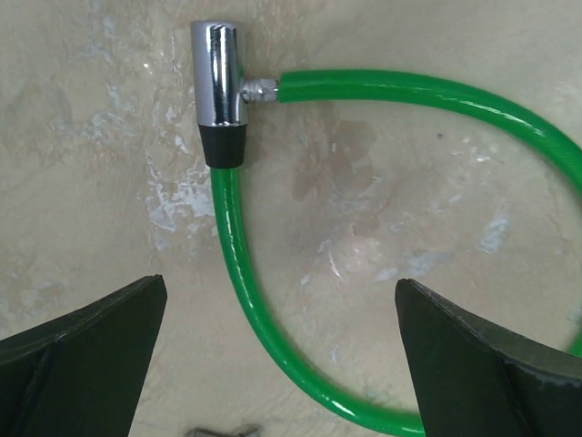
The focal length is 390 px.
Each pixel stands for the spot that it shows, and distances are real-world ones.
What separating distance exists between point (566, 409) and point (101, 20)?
202mm

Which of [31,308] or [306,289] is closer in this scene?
[306,289]

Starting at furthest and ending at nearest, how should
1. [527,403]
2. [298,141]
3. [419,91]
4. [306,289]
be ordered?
[306,289]
[298,141]
[419,91]
[527,403]

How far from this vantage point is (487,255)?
192 millimetres

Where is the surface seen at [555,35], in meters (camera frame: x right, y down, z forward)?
(0.106, -0.074, 0.154)

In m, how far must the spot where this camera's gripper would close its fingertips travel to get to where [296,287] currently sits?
0.064

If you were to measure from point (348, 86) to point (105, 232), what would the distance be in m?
0.145

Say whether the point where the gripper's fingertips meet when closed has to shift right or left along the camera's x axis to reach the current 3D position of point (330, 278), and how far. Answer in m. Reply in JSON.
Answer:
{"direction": "right", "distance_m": 0.026}

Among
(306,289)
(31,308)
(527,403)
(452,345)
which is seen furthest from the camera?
(31,308)

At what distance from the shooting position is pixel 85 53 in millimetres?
175

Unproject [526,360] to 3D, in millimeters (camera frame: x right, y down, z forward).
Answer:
(45, 27, 73)

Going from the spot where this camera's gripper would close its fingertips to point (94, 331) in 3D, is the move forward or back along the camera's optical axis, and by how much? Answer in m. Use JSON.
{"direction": "back", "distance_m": 0.052}

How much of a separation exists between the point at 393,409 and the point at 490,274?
10.4 centimetres

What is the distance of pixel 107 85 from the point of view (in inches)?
7.08

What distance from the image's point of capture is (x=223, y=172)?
17.8 centimetres

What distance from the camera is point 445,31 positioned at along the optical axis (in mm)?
158

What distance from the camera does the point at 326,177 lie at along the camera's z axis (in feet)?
0.610

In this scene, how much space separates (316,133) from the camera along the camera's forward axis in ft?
0.585

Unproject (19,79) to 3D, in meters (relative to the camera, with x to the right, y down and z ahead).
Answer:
(-0.126, -0.064, 0.183)

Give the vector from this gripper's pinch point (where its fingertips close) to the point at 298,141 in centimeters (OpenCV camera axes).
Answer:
(0.8, -6.1, 3.2)

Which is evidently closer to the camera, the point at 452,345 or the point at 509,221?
the point at 452,345

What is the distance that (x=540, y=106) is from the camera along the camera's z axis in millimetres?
164

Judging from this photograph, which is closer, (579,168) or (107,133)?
(579,168)

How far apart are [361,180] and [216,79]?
0.078 metres

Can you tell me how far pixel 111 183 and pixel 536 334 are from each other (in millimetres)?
238

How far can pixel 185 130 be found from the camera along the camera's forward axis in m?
0.184

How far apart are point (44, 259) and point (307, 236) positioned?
5.87 inches
